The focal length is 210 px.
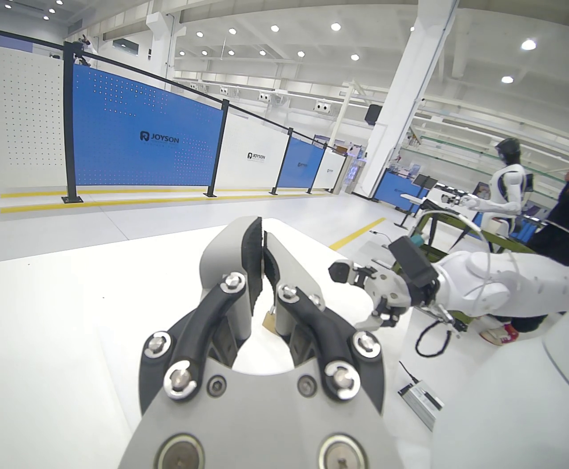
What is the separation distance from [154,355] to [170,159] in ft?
8.757

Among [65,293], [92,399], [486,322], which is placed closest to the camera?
[92,399]

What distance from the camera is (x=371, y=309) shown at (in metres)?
0.560

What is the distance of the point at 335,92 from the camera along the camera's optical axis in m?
6.726

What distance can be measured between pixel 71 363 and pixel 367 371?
0.362m

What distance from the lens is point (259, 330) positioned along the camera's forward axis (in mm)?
397

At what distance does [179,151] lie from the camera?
2386 millimetres

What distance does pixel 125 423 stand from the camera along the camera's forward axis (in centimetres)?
22.2

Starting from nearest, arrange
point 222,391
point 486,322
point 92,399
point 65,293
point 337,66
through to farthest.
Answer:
1. point 222,391
2. point 92,399
3. point 65,293
4. point 486,322
5. point 337,66

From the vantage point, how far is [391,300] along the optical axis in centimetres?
34.0

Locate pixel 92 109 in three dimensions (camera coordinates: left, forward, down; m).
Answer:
(1.453, 1.636, -1.045)

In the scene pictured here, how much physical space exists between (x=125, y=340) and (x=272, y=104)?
28.089ft

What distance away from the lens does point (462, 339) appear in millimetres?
1622

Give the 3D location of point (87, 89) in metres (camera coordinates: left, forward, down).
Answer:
(1.433, 1.543, -1.160)

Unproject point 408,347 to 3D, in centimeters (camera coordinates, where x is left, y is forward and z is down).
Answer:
(-93.9, 138.0, 74.6)

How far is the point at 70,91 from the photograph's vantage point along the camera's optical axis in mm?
1471

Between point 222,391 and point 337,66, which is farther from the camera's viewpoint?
point 337,66

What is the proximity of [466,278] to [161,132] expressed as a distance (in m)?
2.550

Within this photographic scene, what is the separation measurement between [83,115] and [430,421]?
3026mm

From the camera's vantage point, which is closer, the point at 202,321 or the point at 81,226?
the point at 202,321

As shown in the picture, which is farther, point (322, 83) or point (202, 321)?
point (322, 83)

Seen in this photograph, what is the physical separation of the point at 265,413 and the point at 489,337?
2653 millimetres

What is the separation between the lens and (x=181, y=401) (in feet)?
0.206
